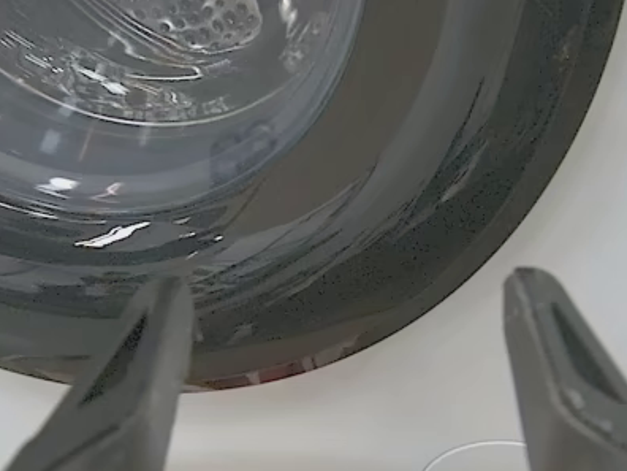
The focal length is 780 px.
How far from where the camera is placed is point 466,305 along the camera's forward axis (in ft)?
1.476

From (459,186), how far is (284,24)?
0.385 ft

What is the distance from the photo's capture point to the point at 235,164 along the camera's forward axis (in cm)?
40.4

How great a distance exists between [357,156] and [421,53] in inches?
2.42

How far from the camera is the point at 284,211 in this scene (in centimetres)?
39.6

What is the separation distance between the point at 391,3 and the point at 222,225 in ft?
0.490

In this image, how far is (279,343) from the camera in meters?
0.431

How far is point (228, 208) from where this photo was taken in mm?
405

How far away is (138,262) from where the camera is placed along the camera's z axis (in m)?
0.420

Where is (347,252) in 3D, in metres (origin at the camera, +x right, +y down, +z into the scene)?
(0.017, 0.009, 0.400)

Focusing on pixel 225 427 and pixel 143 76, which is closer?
pixel 143 76

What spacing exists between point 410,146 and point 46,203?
20.5 centimetres

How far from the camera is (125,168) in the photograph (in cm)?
42.3

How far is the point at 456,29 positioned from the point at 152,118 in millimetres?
179

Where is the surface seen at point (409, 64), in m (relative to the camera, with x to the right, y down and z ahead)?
(0.042, -0.075, 0.336)

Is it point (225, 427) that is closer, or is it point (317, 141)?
point (317, 141)

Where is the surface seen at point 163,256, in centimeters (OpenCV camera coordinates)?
(-8.1, 1.1, 41.7)

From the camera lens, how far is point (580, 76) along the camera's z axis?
0.321 meters

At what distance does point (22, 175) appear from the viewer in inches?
16.83

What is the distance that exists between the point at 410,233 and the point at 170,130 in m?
0.141
